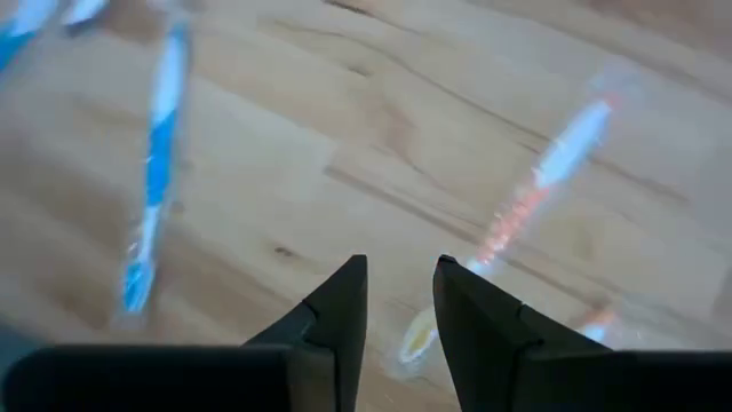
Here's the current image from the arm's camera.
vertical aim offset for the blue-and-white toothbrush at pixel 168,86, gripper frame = 4.5 cm up
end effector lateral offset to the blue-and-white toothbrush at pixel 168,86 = 14.0 cm left
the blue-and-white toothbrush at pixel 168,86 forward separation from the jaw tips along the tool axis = 15.7 cm
